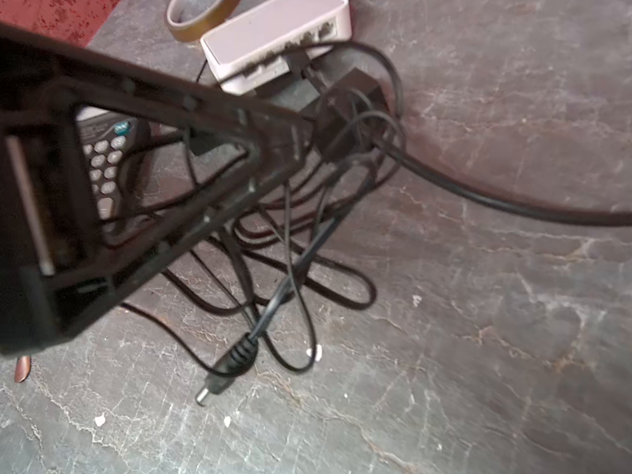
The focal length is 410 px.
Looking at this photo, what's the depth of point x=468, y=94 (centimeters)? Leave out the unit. 27.5
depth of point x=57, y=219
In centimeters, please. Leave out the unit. 8.7
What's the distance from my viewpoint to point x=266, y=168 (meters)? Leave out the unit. 0.115
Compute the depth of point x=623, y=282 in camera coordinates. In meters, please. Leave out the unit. 0.202
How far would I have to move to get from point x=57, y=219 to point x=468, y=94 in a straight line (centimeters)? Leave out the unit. 25.1
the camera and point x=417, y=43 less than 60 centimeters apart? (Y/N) Y.
